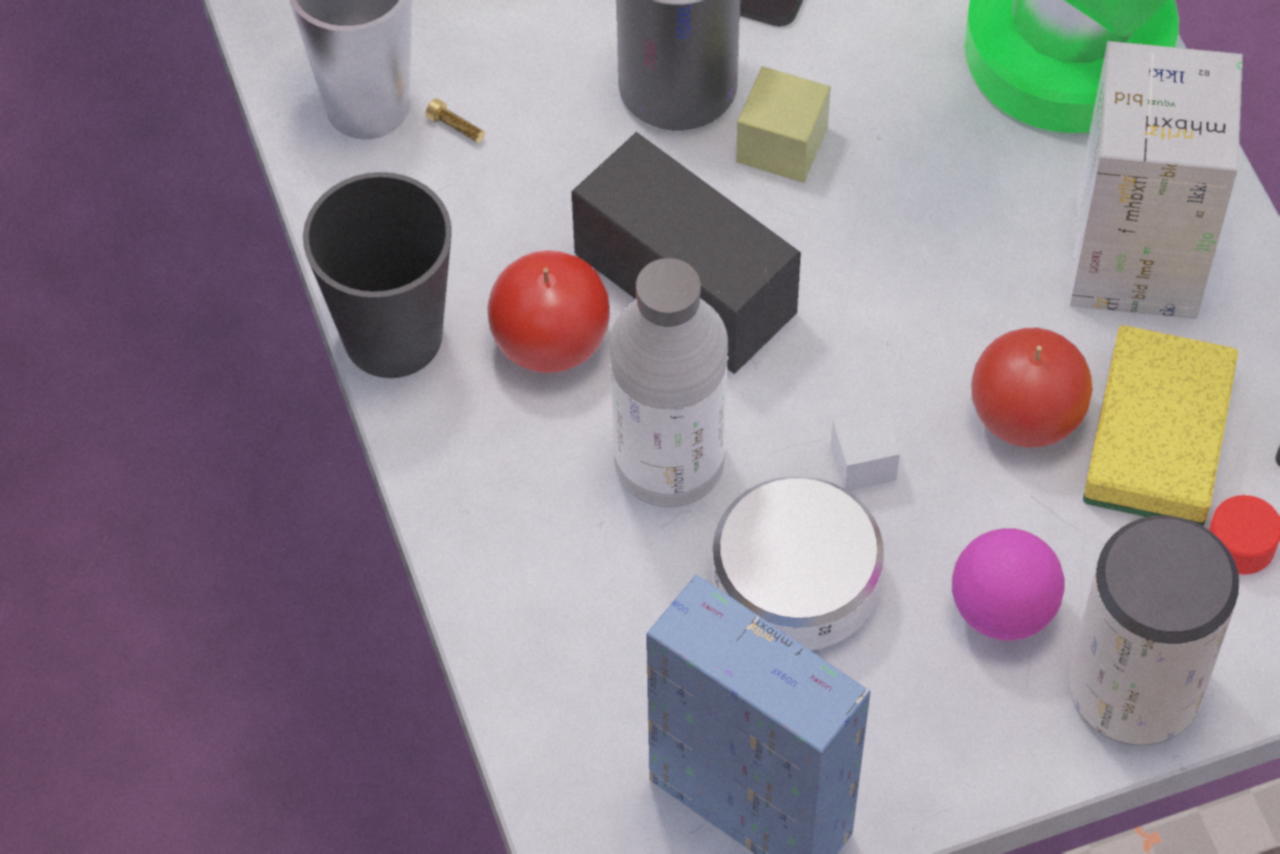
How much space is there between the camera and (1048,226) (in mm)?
1674

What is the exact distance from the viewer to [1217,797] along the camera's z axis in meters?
2.184

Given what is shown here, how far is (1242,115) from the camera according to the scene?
2473 millimetres

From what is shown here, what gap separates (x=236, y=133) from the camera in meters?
2.475

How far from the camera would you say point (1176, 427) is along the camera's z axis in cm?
158.3

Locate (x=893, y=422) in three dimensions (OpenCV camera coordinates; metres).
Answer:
(0.131, -0.002, 1.615)

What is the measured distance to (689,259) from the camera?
1594mm

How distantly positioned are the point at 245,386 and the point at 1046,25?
883 millimetres

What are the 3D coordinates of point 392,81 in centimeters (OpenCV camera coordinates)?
(-13.2, -18.4, 166.5)

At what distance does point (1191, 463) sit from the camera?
1.572 meters

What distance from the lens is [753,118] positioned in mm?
1663

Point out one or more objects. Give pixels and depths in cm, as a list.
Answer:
- can [801, 558]: 153.7 cm
- cube [783, 124]: 166.1 cm

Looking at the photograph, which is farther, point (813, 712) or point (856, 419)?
point (856, 419)

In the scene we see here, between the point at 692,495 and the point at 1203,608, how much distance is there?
0.937 ft

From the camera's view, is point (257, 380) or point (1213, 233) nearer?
point (1213, 233)

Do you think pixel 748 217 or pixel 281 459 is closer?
pixel 748 217

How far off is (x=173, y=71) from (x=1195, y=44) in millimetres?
822

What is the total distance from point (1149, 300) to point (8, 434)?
102.6cm
